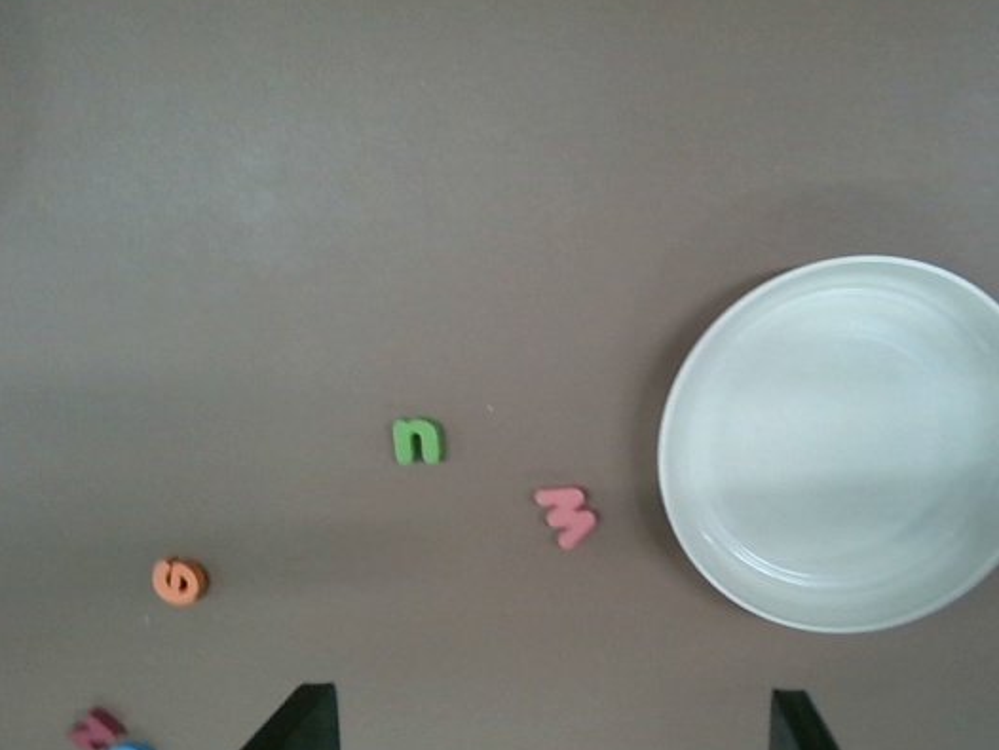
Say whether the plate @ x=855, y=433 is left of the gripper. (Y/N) N
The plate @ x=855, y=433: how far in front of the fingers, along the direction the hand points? 0.230 m
